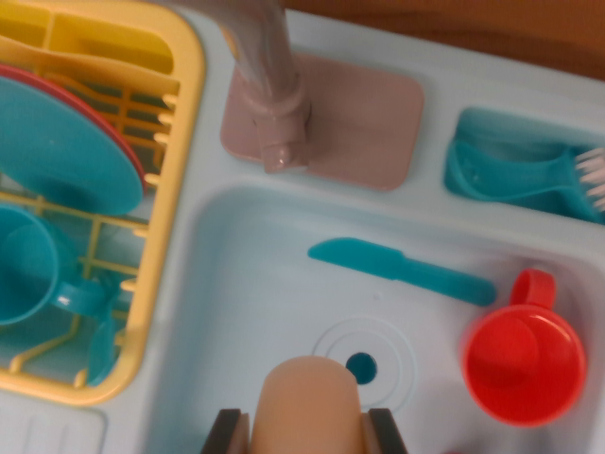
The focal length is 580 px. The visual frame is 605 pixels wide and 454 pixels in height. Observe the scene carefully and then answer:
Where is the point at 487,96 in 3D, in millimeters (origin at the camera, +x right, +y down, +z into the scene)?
(83, -62, 265)

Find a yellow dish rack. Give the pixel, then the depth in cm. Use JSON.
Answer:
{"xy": [175, 170], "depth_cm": 26.1}

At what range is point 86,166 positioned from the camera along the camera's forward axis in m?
0.291

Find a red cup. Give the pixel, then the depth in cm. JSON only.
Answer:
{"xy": [523, 358], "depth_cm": 31.9}

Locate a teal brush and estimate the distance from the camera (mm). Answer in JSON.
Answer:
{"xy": [529, 170], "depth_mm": 279}

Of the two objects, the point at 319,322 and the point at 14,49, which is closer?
the point at 14,49

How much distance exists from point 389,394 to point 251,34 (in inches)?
9.33

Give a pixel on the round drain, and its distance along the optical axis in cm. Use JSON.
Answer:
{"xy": [361, 368], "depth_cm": 32.7}

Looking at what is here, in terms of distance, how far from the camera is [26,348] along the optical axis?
0.969ft

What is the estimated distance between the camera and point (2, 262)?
319mm

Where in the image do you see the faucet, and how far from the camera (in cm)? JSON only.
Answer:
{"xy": [269, 85], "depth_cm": 19.2}

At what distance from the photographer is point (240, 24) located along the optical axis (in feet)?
0.450

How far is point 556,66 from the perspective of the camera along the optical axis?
36.7 centimetres

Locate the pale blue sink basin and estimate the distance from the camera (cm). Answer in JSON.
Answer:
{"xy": [246, 312], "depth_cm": 32.9}

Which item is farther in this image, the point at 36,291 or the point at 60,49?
the point at 36,291

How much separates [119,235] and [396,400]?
0.597 feet

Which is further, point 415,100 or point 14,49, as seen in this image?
point 14,49

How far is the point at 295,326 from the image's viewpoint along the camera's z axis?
1.078ft

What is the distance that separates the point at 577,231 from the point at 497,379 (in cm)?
10.0

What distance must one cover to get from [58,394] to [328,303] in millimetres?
144

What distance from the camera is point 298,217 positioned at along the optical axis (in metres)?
0.325

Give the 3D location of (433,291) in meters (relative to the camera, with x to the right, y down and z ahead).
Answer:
(0.072, 0.033, 0.325)

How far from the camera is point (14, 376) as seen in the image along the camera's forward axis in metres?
0.264
